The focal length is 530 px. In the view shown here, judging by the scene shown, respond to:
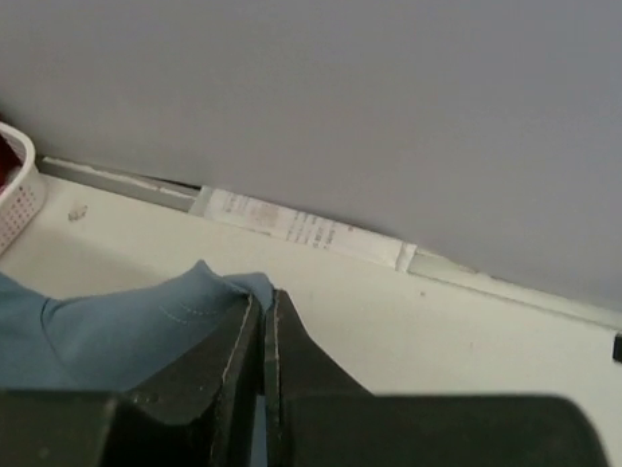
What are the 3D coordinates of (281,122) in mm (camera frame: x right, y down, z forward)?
(-34, -124, 593)

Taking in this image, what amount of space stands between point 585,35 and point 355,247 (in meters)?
0.37

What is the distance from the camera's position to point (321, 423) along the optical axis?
32mm

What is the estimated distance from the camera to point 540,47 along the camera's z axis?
40.6cm

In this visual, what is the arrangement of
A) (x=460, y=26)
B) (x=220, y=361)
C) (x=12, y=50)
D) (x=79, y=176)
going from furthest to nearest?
(x=79, y=176) → (x=12, y=50) → (x=460, y=26) → (x=220, y=361)

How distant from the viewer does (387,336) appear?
2.003 feet

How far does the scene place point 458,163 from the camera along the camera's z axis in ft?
1.77

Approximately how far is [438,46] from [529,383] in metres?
0.36

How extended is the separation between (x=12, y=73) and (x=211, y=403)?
31.18 inches

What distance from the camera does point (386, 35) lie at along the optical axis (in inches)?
17.63

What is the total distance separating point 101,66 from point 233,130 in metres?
0.18

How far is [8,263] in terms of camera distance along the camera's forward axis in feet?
2.40

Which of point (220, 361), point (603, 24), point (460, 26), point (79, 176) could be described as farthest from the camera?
point (79, 176)

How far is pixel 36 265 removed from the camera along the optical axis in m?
0.72

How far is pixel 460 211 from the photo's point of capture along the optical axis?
60.0 cm

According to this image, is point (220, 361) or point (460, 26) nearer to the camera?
point (220, 361)

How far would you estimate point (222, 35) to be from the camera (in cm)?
51.7

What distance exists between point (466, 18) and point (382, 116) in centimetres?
13.7

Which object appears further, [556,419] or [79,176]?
[79,176]

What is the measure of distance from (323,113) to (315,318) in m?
0.24

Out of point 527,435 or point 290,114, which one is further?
point 290,114

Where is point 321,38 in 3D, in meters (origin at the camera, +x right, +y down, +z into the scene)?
(0.009, -0.176, 0.475)

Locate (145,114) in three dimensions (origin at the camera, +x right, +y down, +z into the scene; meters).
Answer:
(-0.216, -0.155, 0.680)
